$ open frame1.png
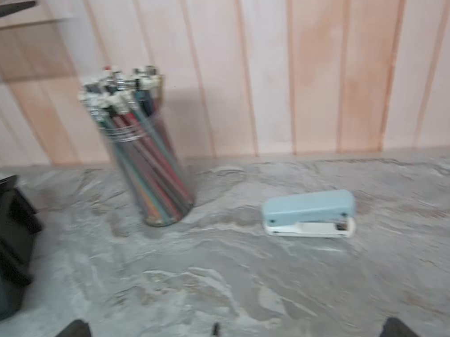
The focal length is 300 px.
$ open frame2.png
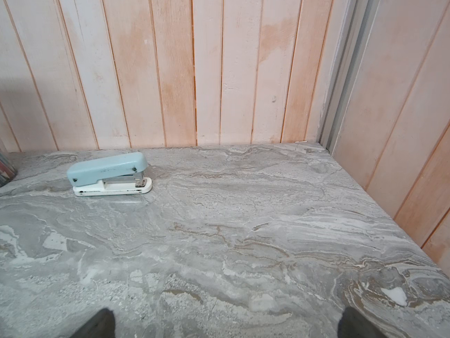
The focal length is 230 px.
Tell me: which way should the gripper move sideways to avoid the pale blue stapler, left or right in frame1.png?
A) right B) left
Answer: B) left
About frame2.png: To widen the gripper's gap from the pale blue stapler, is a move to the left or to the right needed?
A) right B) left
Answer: A) right
